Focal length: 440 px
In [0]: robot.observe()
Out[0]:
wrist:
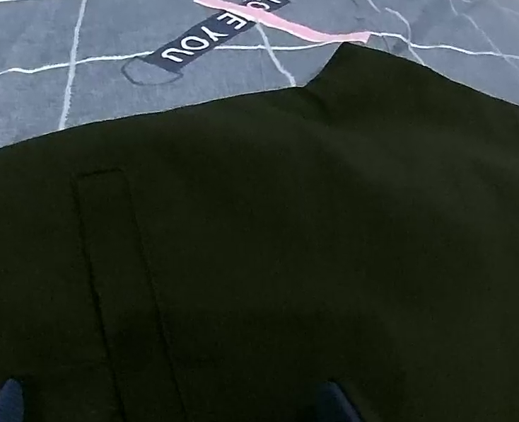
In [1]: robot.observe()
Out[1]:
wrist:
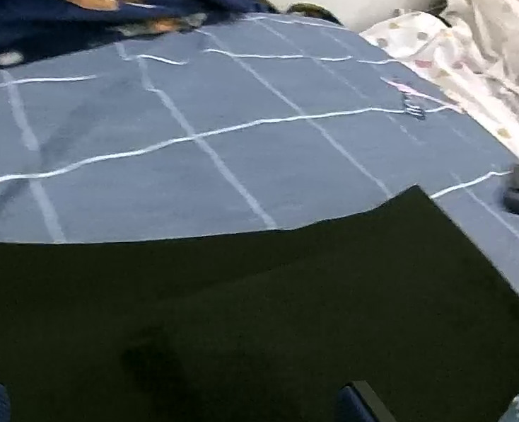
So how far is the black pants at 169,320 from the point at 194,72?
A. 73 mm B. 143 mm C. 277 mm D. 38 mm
C.
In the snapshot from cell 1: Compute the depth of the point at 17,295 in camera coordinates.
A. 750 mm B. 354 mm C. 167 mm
C.
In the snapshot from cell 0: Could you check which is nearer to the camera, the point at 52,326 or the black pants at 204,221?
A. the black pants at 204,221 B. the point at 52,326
B.
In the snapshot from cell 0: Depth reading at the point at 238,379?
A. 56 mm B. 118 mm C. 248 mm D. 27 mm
B.
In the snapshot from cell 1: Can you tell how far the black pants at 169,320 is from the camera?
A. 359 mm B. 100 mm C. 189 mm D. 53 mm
C.
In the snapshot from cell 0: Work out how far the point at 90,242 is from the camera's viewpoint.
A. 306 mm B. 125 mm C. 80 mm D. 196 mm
B.
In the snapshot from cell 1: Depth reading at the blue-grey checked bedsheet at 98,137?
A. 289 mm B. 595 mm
A.
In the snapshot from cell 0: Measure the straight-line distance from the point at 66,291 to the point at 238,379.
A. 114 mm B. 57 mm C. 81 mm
B.
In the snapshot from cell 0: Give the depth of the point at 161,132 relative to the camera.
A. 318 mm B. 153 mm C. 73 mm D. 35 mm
B.
